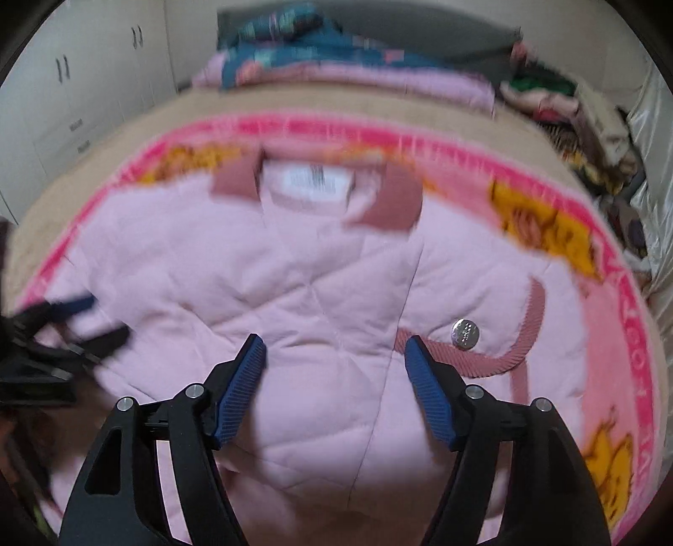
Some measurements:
(1) Which sits closer to the camera, the ribbed cuff at (x=483, y=360) or the surface at (x=535, y=284), in this frame? Return JSON.
Solution: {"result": "ribbed cuff at (x=483, y=360)"}
(2) Which has the larger distance to the camera, the silver snap at (x=464, y=333) or the surface at (x=502, y=185)? Return JSON.
Solution: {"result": "surface at (x=502, y=185)"}
(3) Is it the surface at (x=193, y=418) or the surface at (x=138, y=385) that's closer to the camera? Return JSON.
Solution: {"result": "surface at (x=193, y=418)"}
